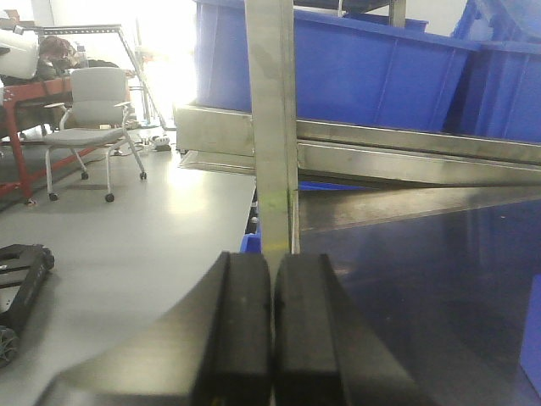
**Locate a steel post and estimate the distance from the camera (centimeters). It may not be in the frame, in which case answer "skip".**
(272,127), 60.0 cm

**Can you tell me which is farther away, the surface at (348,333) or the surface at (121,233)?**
surface at (121,233)

